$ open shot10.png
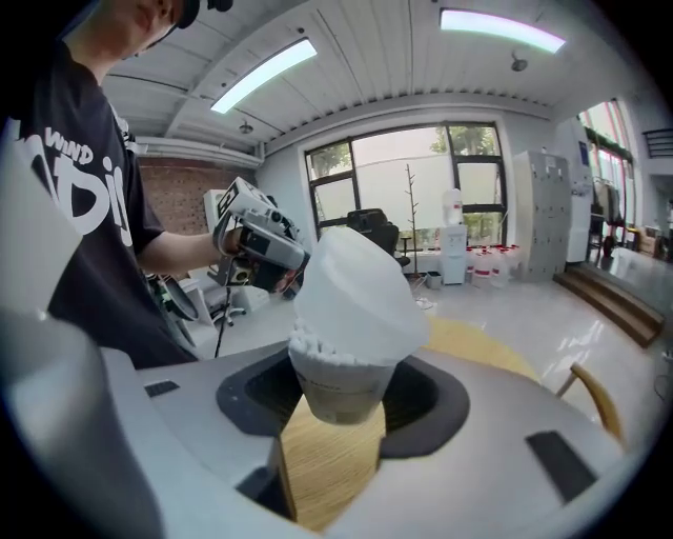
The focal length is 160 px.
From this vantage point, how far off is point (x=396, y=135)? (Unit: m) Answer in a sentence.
Point (x=396, y=135) appears at a camera distance of 2.25 m.
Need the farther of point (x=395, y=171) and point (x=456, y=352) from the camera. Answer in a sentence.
Looking at point (x=395, y=171) and point (x=456, y=352), the one further back is point (x=395, y=171).
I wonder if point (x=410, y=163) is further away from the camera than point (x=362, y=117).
yes
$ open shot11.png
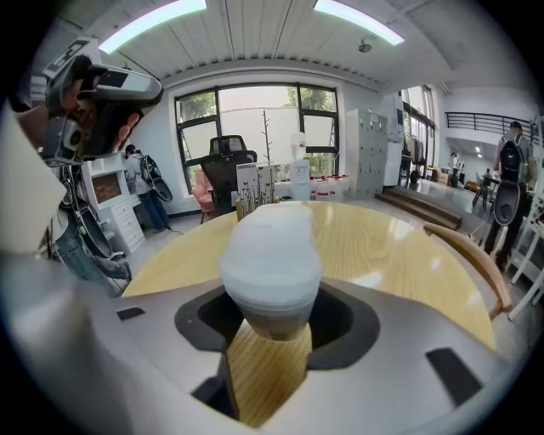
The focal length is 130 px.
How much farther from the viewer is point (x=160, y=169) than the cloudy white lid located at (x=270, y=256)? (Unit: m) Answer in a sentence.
Along the optical axis, point (x=160, y=169) is offset behind the cloudy white lid located at (x=270, y=256) by 1.99 m.
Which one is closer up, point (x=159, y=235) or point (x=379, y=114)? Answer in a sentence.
Comparing how far point (x=159, y=235) and point (x=379, y=114) are from the camera, the nearer is point (x=159, y=235).
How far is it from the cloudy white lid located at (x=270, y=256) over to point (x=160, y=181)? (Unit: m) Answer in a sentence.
Going straight from the cloudy white lid located at (x=270, y=256) to point (x=160, y=181) covers 2.69 m.
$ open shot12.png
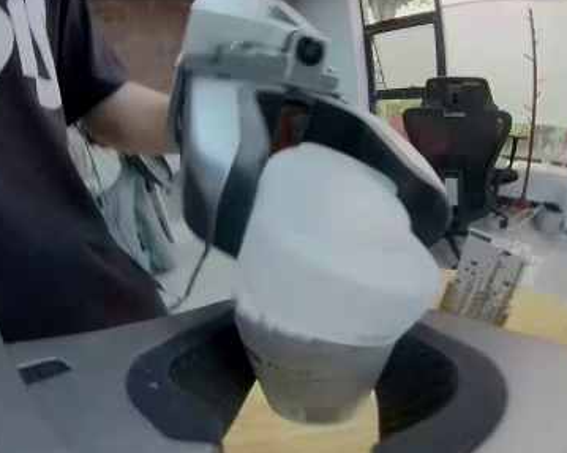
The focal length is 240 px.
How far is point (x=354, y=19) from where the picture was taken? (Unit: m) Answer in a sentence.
From the lens, point (x=354, y=19) is about 2.07 m away.
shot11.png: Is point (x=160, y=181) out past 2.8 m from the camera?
no
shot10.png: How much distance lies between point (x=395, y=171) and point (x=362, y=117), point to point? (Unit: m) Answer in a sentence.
The segment joining point (x=395, y=171) and point (x=362, y=117) has a length of 1.06 m.
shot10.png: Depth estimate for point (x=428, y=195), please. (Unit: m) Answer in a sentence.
The camera is separated from point (x=428, y=195) by 2.38 m.
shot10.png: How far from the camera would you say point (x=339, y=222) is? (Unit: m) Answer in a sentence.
Relative to the camera, point (x=339, y=222) sits at a depth of 3.08 m.
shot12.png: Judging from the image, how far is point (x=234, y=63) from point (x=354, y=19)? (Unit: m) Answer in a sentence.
The 3D distance between point (x=234, y=63) and point (x=354, y=19) comes to 3.15 m.
